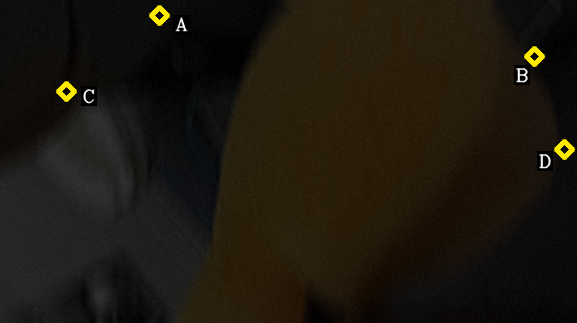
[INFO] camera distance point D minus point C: 16.4in
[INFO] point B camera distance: 13.9in
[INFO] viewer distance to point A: 7.4in
